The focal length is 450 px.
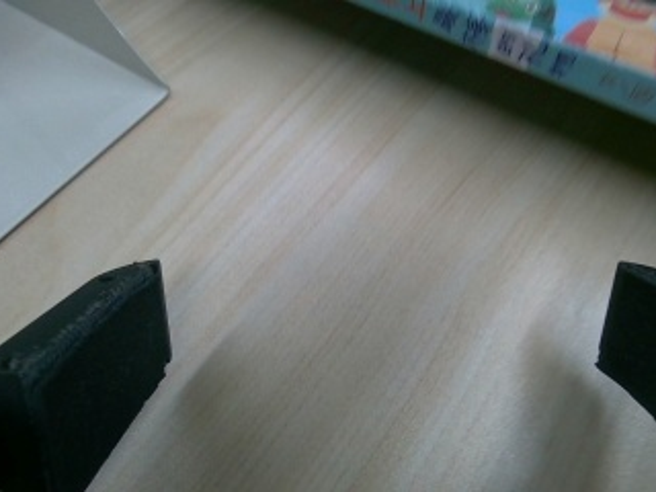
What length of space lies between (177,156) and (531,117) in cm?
10.9

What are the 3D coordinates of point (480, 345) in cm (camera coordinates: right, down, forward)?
(3.6, 2.3, 10.4)

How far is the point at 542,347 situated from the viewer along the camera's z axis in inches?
4.03

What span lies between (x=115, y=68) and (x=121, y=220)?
0.199 ft

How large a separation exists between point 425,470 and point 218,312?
6.0 centimetres

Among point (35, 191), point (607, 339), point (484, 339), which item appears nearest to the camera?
point (607, 339)

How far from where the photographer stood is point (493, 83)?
0.468ft

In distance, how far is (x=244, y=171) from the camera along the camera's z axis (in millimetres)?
131

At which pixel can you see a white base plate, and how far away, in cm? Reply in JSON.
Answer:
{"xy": [3, 132], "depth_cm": 14.2}

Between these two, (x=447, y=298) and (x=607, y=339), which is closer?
(x=607, y=339)

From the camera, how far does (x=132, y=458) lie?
0.097 m

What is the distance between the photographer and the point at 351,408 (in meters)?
0.099

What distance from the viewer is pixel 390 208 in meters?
0.123

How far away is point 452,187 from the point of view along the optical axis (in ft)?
0.409

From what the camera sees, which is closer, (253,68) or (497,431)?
(497,431)

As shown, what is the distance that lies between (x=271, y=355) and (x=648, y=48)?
109 millimetres

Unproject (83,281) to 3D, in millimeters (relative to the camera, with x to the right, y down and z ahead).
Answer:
(-63, 9, 117)

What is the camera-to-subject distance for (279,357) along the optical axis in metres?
0.105
